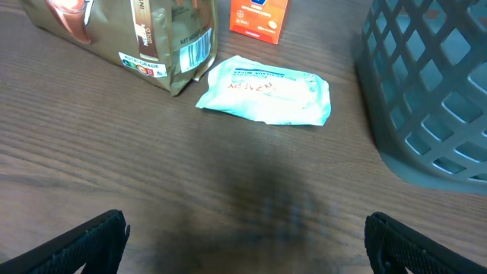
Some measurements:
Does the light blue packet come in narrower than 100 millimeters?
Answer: yep
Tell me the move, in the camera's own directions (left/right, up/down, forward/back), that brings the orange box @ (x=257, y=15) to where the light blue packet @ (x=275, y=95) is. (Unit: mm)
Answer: 13 millimeters right, then 110 millimeters down, then 67 millimeters back
